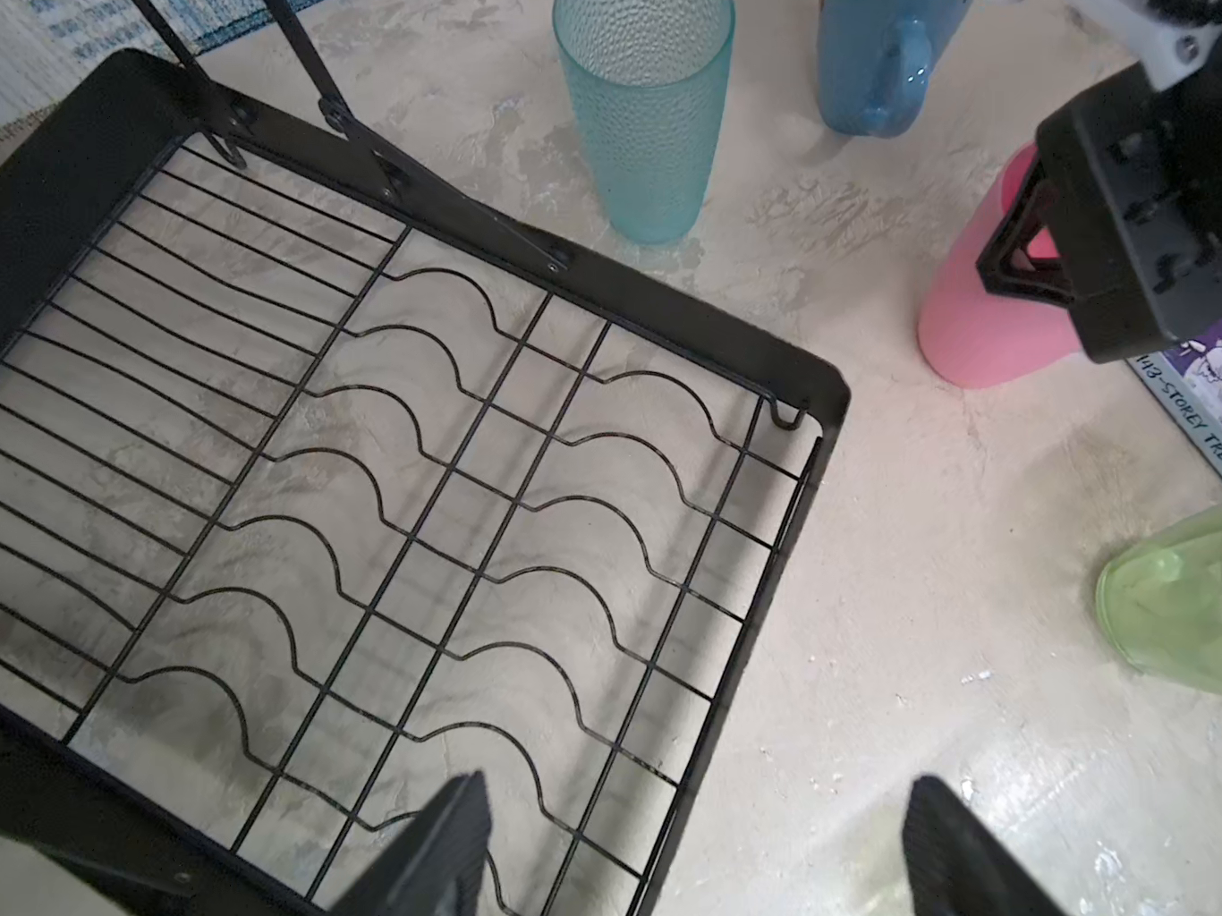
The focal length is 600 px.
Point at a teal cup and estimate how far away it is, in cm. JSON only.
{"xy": [640, 159], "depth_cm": 28.9}
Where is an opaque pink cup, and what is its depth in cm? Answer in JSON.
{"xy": [987, 338], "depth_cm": 29.1}
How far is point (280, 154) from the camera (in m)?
0.342
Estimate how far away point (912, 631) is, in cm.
30.1
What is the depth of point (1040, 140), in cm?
16.9
